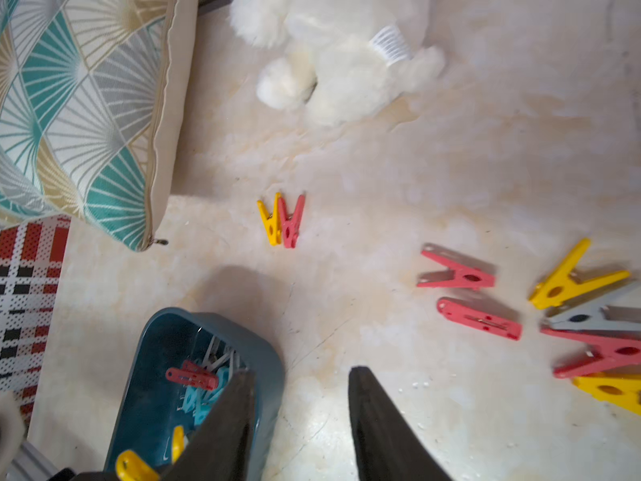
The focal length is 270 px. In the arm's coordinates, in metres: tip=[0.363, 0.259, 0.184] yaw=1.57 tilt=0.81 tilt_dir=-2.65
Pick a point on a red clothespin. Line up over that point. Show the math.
Red clothespin: pixel (457, 313)
Going straight down, the gripper lands at: (387, 339)
Gap right in the image ≈ 0.056 m
Gap up in the image ≈ 0.024 m
Image right, in the arm's axes = (cos(yaw), sin(yaw)) = (cos(1.57), sin(1.57)) = (0.001, 1.000)
Image up, in the arm's axes = (-sin(yaw), cos(yaw)) = (-1.000, 0.001)
Move = gap right × image right + gap up × image up = 0.056 × (0.001, 1.000) + 0.024 × (-1.000, 0.001) = (-0.024, 0.056) m
Target = tip + move = (0.363, 0.259) + (-0.024, 0.056) = (0.339, 0.315) m
Distance to move = √((-0.024)² + 0.056²) = 0.061 m
Lined up already (within 0.02 m)? 0.061 ≥ 0.02, so no
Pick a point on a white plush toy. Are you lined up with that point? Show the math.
White plush toy: pixel (347, 65)
Going straight down, the gripper lands at: (387, 339)
Gap right in the image ≈ -0.004 m
Gap up in the image ≈ 0.200 m
Image right, in the arm's axes = (cos(yaw), sin(yaw)) = (cos(1.57), sin(1.57)) = (0.001, 1.000)
Image up, in the arm's axes = (-sin(yaw), cos(yaw)) = (-1.000, 0.001)
Move = gap right × image right + gap up × image up = -0.004 × (0.001, 1.000) + 0.200 × (-1.000, 0.001) = (-0.200, -0.004) m
Target = tip + move = (0.363, 0.259) + (-0.200, -0.004) = (0.163, 0.255) m
Distance to move = √((-0.200)² + (-0.004)²) = 0.200 m
Lined up (within 0.02 m)? 0.200 ≥ 0.02, so no
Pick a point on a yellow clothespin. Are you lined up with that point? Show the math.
Yellow clothespin: pixel (558, 289)
Going straight down, the gripper lands at: (387, 339)
Gap right in the image ≈ 0.122 m
Gap up in the image ≈ 0.040 m
Image right, in the arm's axes = (cos(yaw), sin(yaw)) = (cos(1.57), sin(1.57)) = (0.001, 1.000)
Image up, in the arm's axes = (-sin(yaw), cos(yaw)) = (-1.000, 0.001)
Move = gap right × image right + gap up × image up = 0.122 × (0.001, 1.000) + 0.040 × (-1.000, 0.001) = (-0.040, 0.122) m
Target = tip + move = (0.363, 0.259) + (-0.040, 0.122) = (0.323, 0.381) m
Distance to move = √((-0.040)² + 0.122²) = 0.128 m
Lined up (within 0.02 m)? 0.128 ≥ 0.02, so no
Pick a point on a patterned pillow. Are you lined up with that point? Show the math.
Patterned pillow: pixel (75, 65)
Going straight down, the gripper lands at: (387, 339)
Gap right in the image ≈ -0.256 m
Gap up in the image ≈ 0.240 m
Image right, in the arm's axes = (cos(yaw), sin(yaw)) = (cos(1.57), sin(1.57)) = (0.001, 1.000)
Image up, in the arm's axes = (-sin(yaw), cos(yaw)) = (-1.000, 0.001)
Move = gap right × image right + gap up × image up = -0.256 × (0.001, 1.000) + 0.240 × (-1.000, 0.001) = (-0.240, -0.256) m
Target = tip + move = (0.363, 0.259) + (-0.240, -0.256) = (0.123, 0.003) m
Distance to move = √((-0.240)² + (-0.256)²) = 0.351 m
Lined up (within 0.02 m)? 0.351 ≥ 0.02, so no
